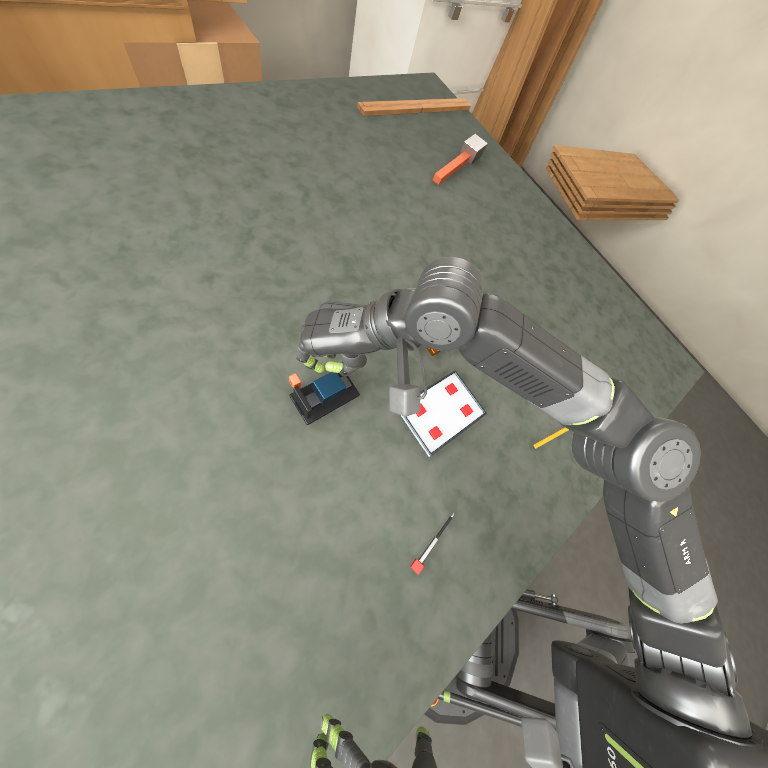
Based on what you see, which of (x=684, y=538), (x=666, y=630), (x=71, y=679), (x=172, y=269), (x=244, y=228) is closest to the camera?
(x=684, y=538)

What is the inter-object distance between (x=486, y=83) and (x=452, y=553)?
9.543 feet

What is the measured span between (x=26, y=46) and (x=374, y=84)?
4.357ft

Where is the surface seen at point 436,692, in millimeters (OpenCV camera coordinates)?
(96, 566, 546)

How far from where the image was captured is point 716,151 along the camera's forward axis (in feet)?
6.059

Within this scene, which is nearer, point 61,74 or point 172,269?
point 172,269

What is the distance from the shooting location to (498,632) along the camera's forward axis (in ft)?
3.577

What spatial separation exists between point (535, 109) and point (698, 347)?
2258 mm

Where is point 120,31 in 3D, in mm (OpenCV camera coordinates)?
(-1087, -1454, 1228)

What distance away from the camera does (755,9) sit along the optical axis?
154.4 cm

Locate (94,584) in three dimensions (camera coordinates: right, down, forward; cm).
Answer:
(-46.9, 32.5, 48.2)

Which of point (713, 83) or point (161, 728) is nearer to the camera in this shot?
point (161, 728)

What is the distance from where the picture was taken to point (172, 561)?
0.517 m

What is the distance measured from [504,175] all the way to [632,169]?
158.9 centimetres

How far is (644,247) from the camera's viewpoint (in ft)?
7.633

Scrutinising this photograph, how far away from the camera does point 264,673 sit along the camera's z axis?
496mm

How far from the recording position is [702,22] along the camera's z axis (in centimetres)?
168.2

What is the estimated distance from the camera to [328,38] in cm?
211.2

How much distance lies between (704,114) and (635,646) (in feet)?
9.593

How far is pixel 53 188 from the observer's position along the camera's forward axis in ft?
2.309

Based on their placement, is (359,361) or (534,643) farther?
(534,643)

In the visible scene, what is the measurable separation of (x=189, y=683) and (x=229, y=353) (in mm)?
579

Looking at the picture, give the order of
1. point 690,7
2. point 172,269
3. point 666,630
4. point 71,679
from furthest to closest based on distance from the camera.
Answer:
point 690,7 → point 172,269 → point 71,679 → point 666,630
